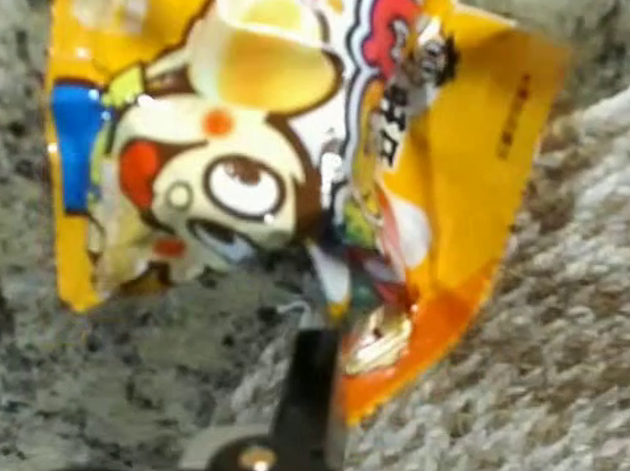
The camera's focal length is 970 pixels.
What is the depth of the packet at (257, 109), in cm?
17.1
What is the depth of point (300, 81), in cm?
15.9
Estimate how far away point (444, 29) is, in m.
0.177
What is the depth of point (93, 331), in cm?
21.4
